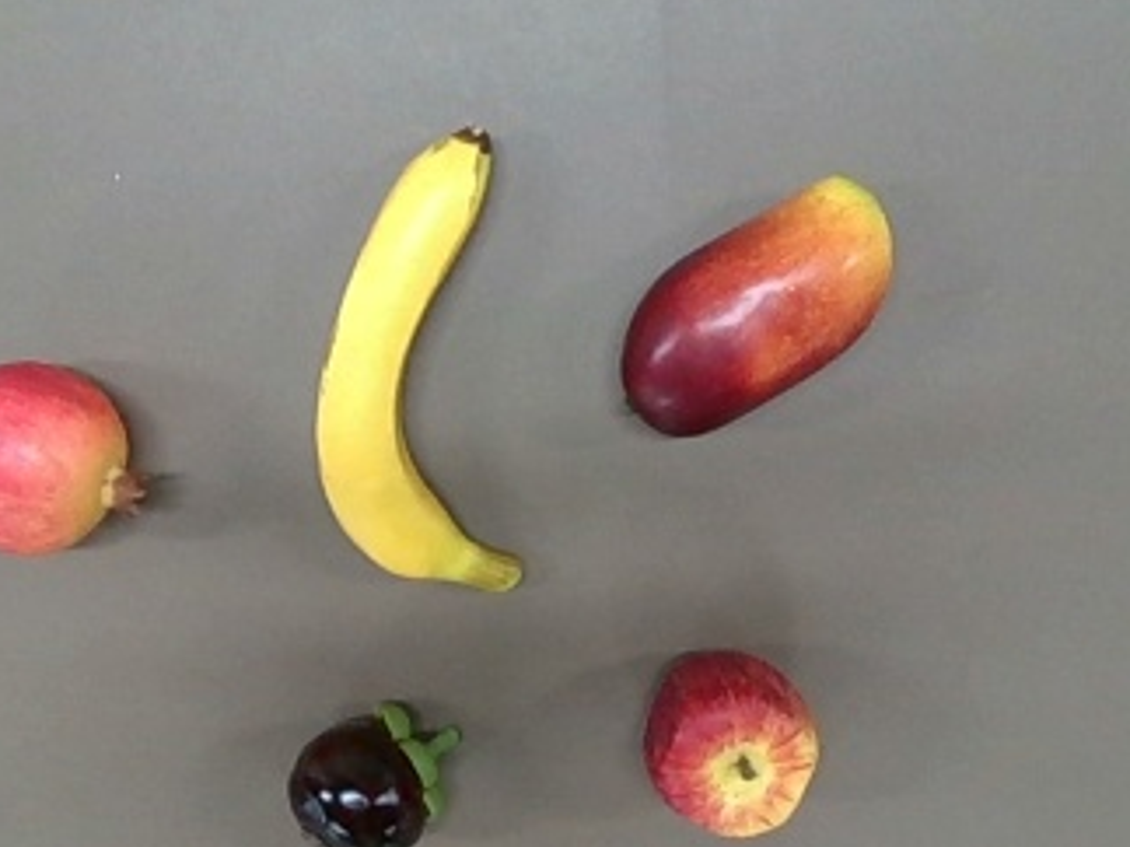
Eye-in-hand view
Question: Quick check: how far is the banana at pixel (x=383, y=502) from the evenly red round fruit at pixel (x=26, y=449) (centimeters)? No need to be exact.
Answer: 14 cm

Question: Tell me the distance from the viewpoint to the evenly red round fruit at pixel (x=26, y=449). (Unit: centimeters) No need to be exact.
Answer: 52 cm

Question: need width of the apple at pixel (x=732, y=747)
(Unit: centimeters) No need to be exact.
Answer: 7 cm

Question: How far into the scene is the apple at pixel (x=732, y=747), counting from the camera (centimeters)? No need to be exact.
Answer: 53 cm

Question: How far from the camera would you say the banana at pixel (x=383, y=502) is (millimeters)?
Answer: 547 mm

